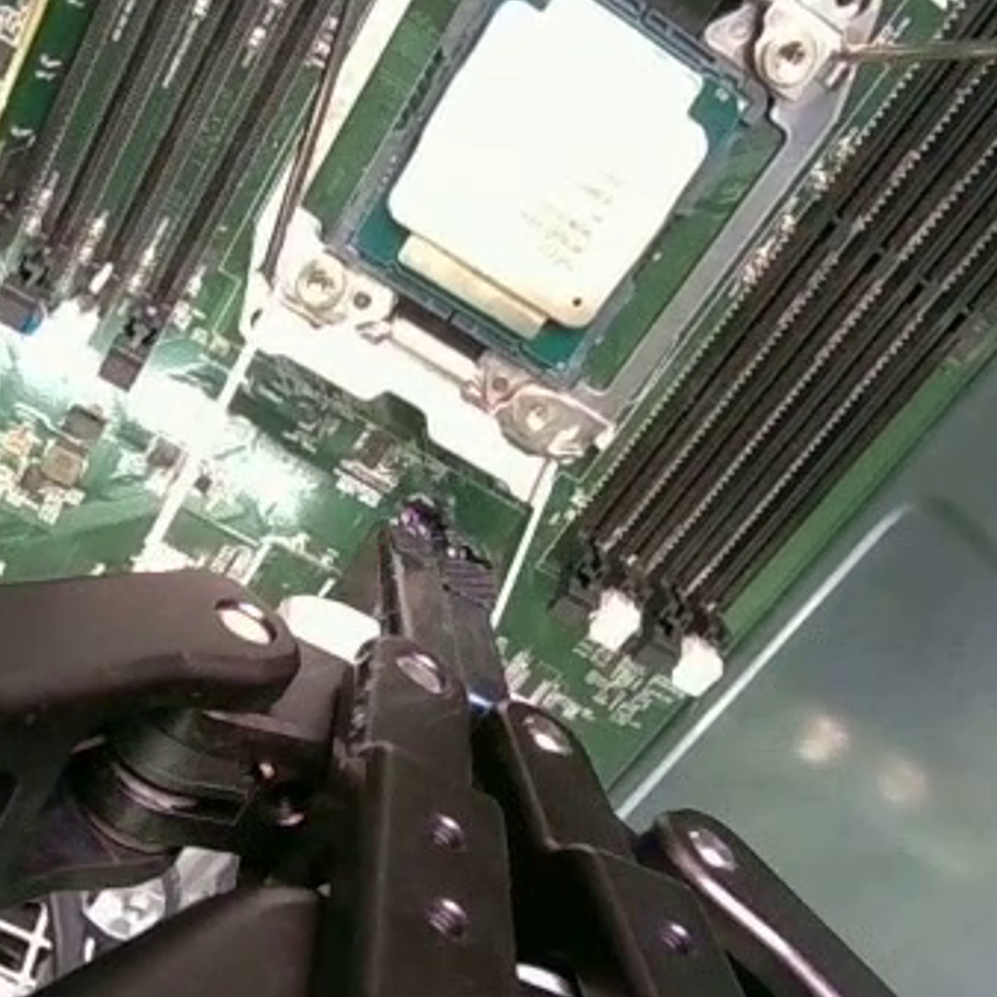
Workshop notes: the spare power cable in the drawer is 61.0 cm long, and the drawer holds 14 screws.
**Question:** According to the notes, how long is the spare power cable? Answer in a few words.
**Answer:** 61.0 cm

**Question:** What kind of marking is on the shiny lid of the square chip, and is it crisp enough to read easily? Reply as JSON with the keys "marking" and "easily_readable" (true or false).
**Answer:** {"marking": "several lines of faint printed text", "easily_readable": false}

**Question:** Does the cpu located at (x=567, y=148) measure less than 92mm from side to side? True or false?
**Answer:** true

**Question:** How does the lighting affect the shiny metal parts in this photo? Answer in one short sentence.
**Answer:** Bright light washes them out, leaving overexposed white glare.

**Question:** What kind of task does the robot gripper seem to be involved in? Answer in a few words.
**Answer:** Working on a computer motherboard

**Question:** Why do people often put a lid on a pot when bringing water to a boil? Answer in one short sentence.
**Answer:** The lid traps heat so the water boils faster.

